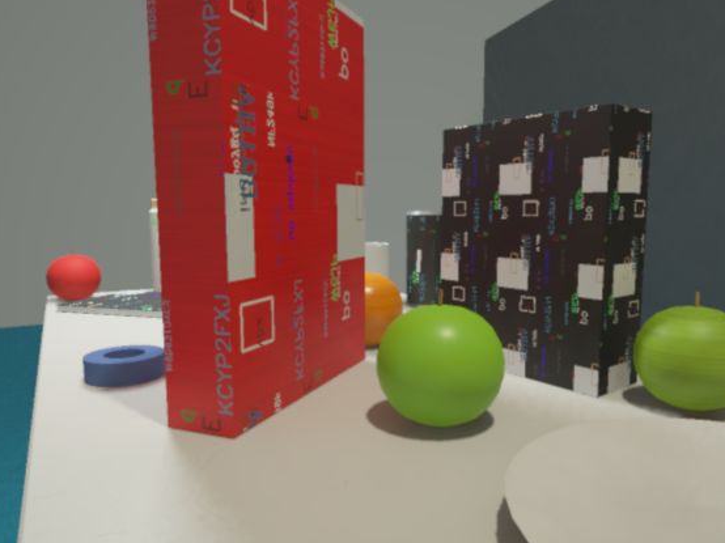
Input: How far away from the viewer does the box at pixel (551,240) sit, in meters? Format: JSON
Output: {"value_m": 0.425}
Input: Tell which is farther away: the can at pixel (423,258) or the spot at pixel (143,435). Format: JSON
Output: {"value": "can at pixel (423,258)"}
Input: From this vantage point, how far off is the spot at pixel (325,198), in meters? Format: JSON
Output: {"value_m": 0.432}
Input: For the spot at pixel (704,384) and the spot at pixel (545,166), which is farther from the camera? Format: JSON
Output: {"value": "spot at pixel (545,166)"}
